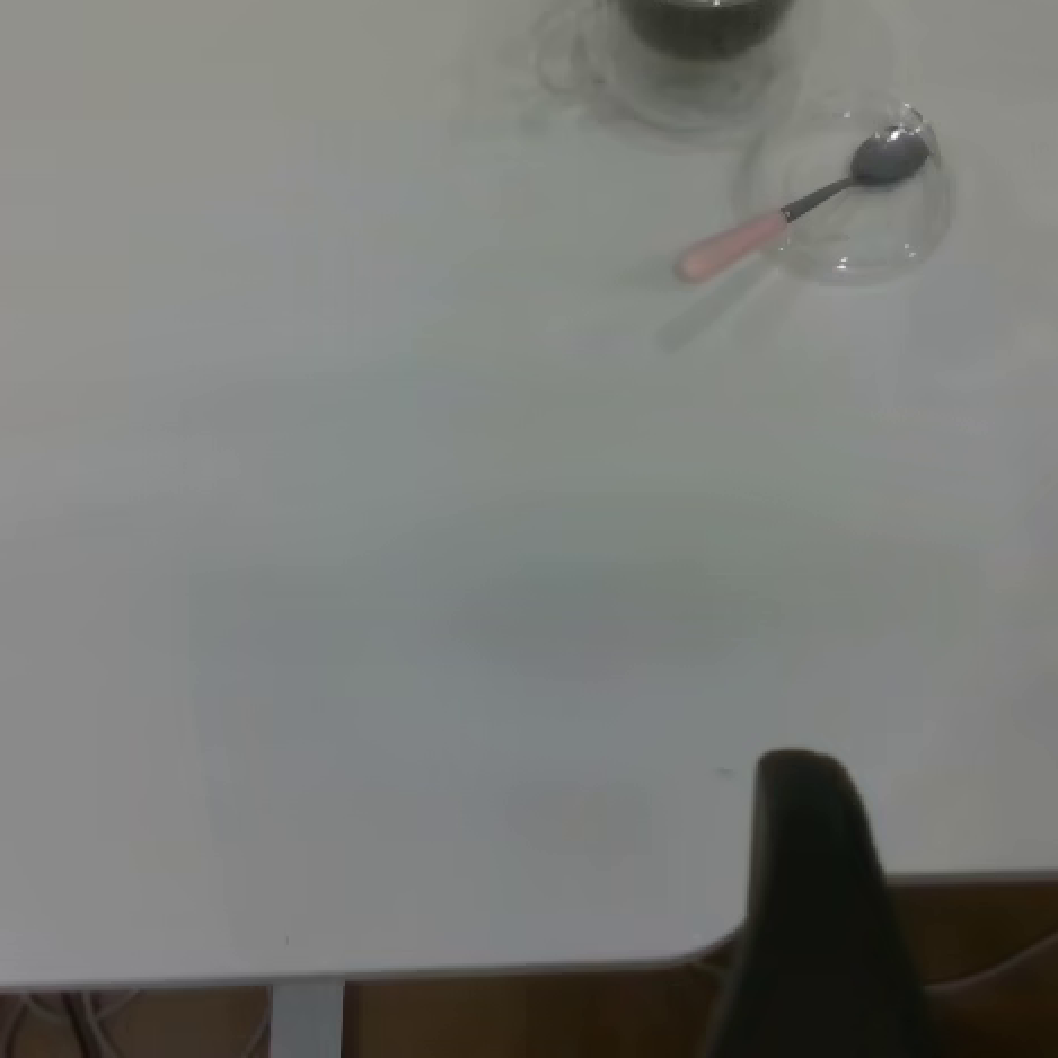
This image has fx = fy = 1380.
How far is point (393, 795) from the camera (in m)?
0.470
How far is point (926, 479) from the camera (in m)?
0.518
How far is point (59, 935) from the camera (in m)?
0.452
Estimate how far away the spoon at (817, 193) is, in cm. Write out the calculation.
Physical span ≈ 11.9 cm
Edges: (678, 264), (923, 140)
Apparent span = sqrt((923 - 678)^2 + (264 - 140)^2) = 275 px
Depth = focal length * physical span / apparent span = 1380 * 11.9 / 275 = 59.7 cm
